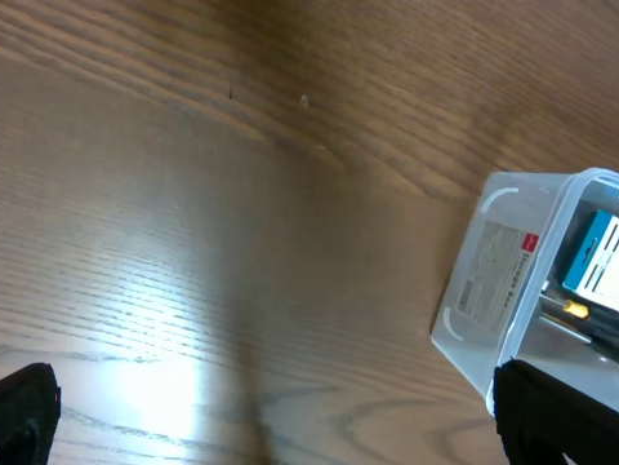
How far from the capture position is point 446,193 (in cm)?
35.9

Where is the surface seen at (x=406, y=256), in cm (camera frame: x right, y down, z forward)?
(8.3, 2.0, 36.1)

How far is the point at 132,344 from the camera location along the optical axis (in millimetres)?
312

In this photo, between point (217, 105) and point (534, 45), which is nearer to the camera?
point (217, 105)

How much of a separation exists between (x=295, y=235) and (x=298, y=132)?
0.259 ft

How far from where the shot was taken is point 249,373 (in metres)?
0.345

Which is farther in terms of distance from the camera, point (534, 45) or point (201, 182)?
point (534, 45)

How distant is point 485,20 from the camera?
334 millimetres

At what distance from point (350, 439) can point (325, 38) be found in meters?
0.346

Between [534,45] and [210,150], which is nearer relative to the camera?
[210,150]

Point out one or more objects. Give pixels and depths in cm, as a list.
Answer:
- container (485, 279): 33.1 cm

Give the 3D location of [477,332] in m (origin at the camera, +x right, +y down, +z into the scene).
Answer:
(0.130, 0.077, 0.327)

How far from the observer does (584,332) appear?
0.421 m

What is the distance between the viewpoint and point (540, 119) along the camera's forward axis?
14.52 inches

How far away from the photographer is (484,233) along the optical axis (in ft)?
1.146

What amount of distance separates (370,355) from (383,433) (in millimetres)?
86

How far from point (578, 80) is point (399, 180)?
0.187 metres

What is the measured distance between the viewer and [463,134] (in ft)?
1.152
